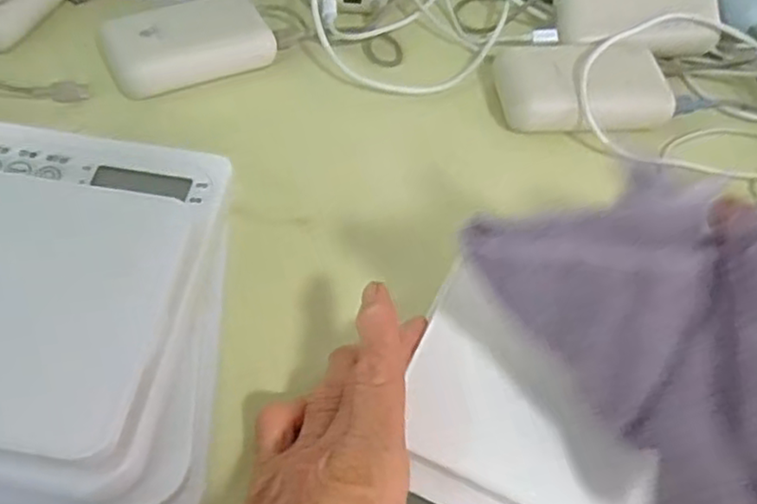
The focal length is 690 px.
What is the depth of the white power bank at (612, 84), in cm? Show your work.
Opposite edges: (495, 90), (670, 86)
Actual size ≈ 11.0 cm
Size in the image = √((670 - 495)² + (90 - 86)²) = 175 px
Distance = focal length × actual size / size in the image = 690 × 11.0 / 175 = 43.4 cm
